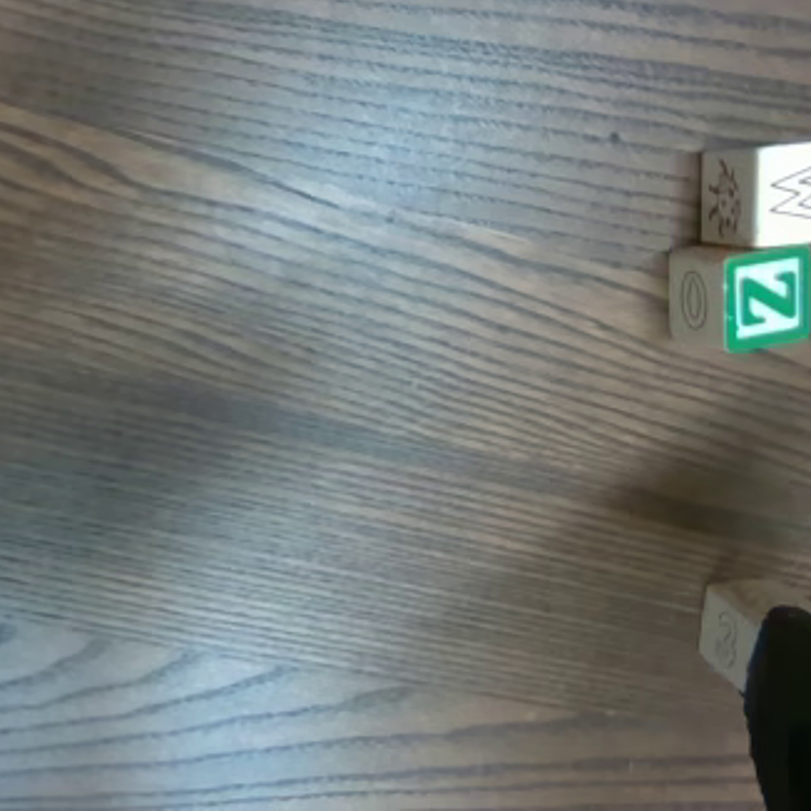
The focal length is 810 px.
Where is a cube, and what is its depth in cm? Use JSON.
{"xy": [740, 289], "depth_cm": 24.7}
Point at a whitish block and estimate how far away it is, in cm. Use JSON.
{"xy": [772, 185], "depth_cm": 24.2}
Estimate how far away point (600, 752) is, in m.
0.314
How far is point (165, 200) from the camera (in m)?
0.244
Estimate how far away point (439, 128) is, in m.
0.253
